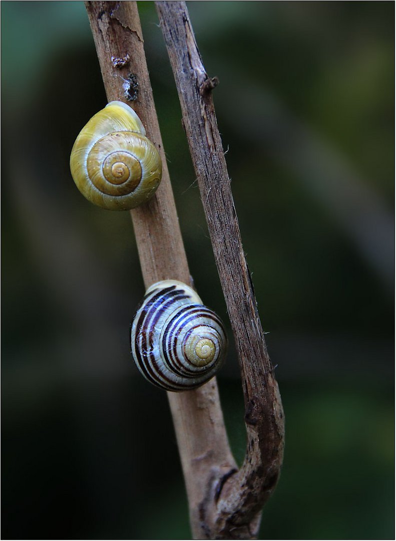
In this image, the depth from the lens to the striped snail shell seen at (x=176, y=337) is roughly 13.6cm.
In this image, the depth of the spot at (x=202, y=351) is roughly 13.4cm.
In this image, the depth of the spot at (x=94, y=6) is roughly 12.8cm.
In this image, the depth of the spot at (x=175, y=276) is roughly 14.1cm.
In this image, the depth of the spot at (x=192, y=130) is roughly 12.5cm.
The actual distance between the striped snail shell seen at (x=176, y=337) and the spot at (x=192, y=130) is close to 3.7cm.
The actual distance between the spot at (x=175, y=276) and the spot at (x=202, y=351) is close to 1.6cm.
